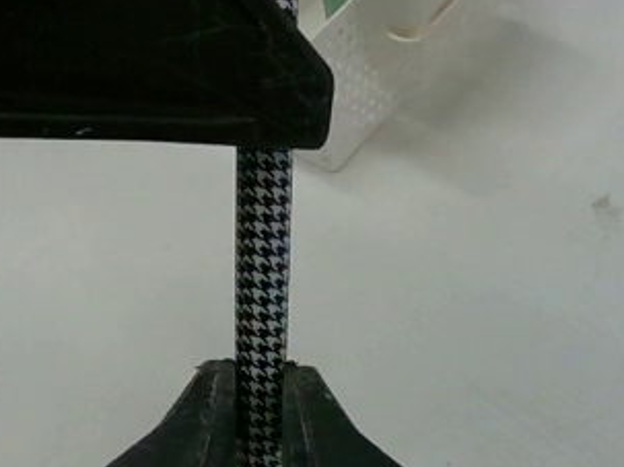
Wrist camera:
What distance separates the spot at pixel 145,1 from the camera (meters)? 0.112 m
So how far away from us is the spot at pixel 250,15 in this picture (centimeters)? 11.7 cm
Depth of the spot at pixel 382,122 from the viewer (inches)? 20.3 in
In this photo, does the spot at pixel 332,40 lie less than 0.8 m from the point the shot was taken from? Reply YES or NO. YES
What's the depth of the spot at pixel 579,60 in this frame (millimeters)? 524 mm
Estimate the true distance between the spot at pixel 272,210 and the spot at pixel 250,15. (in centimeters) 3.3 cm
